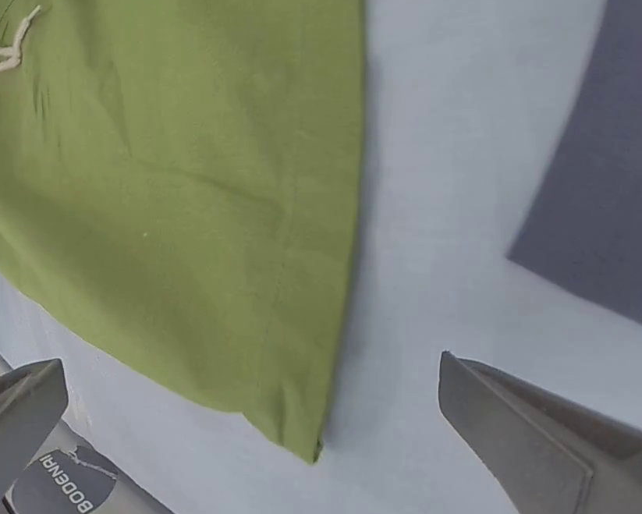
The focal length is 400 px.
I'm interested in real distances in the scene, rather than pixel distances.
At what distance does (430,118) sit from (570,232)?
0.155 feet

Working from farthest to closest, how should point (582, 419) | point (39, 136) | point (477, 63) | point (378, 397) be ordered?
point (39, 136) > point (378, 397) > point (477, 63) > point (582, 419)

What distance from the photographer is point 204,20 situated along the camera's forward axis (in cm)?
14.6

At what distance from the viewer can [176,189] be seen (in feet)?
0.551

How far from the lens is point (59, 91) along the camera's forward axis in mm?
218

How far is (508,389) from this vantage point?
0.080 m

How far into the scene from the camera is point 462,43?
100 mm

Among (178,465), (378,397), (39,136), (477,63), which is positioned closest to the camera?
(477,63)

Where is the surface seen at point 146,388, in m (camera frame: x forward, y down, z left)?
(0.204, 0.073, 0.090)

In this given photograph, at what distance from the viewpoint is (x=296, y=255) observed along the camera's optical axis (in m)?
0.134

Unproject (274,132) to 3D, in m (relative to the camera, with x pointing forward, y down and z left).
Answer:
(0.136, -0.043, 0.015)

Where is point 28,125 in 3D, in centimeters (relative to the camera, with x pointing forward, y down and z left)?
(24.9, -9.4, 22.6)

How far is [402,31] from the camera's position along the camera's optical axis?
0.108 m

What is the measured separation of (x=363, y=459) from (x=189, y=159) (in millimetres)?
134

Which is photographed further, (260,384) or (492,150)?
(260,384)

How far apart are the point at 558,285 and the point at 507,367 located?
2.6 centimetres

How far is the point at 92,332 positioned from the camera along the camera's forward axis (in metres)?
0.186

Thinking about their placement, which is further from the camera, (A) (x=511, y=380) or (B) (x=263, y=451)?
(B) (x=263, y=451)

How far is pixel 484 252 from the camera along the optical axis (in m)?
0.109

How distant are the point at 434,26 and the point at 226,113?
83 millimetres

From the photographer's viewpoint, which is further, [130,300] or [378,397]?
[130,300]

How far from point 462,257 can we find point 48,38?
0.294 m

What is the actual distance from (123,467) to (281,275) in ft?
0.659
